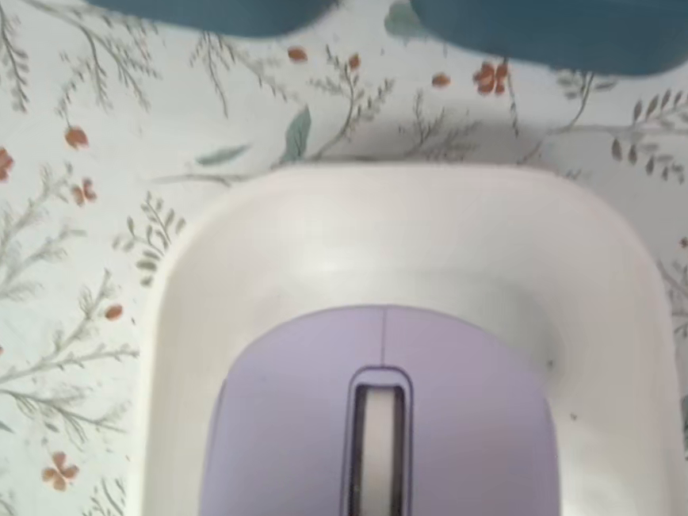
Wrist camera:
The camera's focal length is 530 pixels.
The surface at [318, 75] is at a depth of twenty-six centimetres.
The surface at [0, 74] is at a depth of twenty-eight centimetres.
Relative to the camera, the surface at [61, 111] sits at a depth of twenty-seven centimetres.
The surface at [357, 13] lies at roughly twenty-seven centimetres from the camera.
